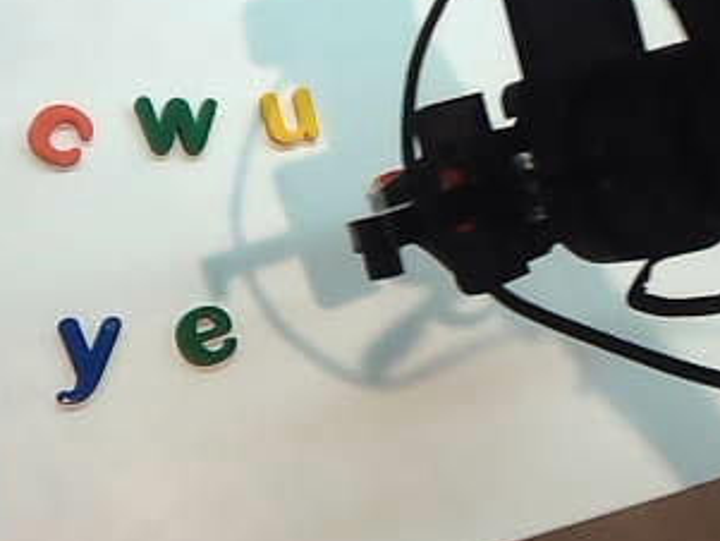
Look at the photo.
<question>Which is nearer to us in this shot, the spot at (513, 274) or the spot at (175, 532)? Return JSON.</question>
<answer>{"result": "spot at (513, 274)"}</answer>
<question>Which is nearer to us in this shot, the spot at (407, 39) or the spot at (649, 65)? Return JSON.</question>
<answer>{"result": "spot at (649, 65)"}</answer>
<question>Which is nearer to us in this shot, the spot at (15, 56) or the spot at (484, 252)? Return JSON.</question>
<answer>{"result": "spot at (484, 252)"}</answer>
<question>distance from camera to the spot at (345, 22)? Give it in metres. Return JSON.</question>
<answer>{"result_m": 0.490}</answer>
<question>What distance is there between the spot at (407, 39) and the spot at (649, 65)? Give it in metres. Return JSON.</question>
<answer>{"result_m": 0.226}</answer>
